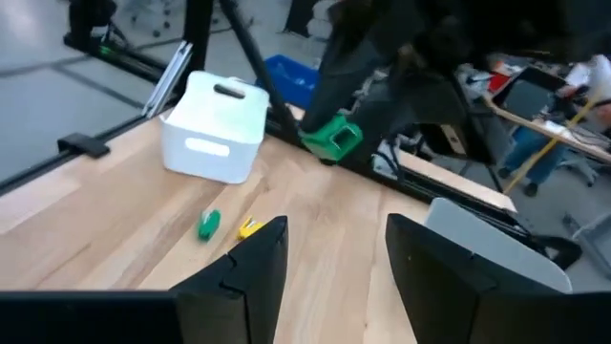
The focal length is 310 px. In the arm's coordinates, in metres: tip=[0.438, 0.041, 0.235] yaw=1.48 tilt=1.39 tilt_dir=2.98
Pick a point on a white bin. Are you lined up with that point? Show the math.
White bin: at (215, 139)
Going straight down, the gripper lands: below the picture
Error right in the picture ~ -0.090 m
Error up in the picture ~ 0.286 m
Picture right, in the arm's axes = (cos(yaw), sin(yaw)) = (cos(1.48), sin(1.48)) = (0.091, 0.996)
Picture up, in the arm's axes = (-sin(yaw), cos(yaw)) = (-0.996, 0.091)
Move = error right * picture right + error up * picture up = -0.090 * (0.091, 0.996) + 0.286 * (-0.996, 0.091) = (-0.293, -0.064) m
Target = tip + move = (0.438, 0.041) + (-0.293, -0.064) = (0.145, -0.023) m
Distance to move = sqrt((-0.293)**2 + (-0.064)**2) = 0.300 m
Lined up (within 0.02 m)? 0.300 >= 0.02, so no
